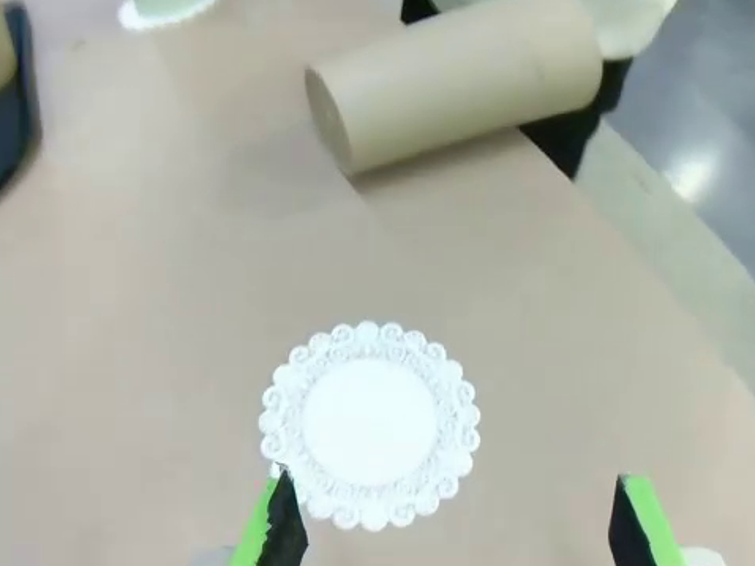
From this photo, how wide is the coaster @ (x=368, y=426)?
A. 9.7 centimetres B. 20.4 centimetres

A. 9.7 centimetres

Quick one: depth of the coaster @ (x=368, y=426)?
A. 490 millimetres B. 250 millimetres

B. 250 millimetres

